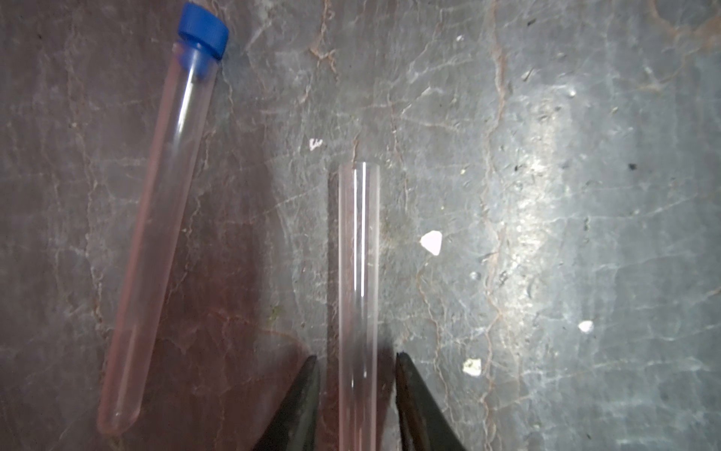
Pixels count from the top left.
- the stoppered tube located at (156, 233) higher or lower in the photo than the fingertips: Higher
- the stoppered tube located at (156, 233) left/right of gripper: Left
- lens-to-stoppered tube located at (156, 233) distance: 0.11 m
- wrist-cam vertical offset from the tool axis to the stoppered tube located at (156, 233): 0.03 m up
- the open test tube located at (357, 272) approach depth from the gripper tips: 0.02 m
